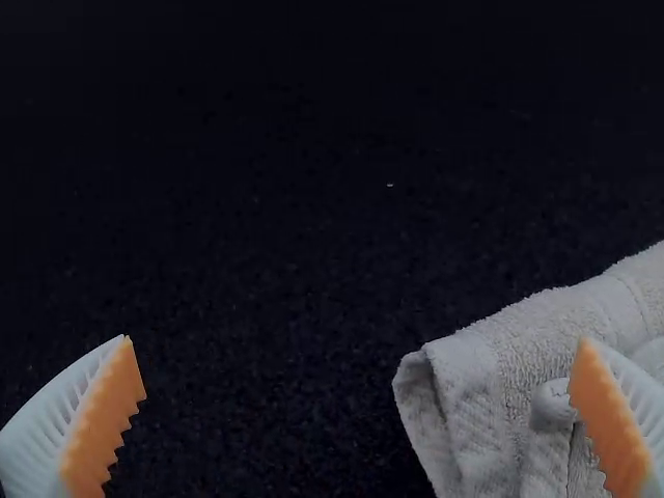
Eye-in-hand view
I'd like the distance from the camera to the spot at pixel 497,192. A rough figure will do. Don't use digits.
twenty-four centimetres
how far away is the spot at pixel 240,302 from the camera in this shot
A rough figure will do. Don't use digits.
twenty-one centimetres
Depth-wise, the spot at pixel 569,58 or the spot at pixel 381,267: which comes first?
the spot at pixel 381,267
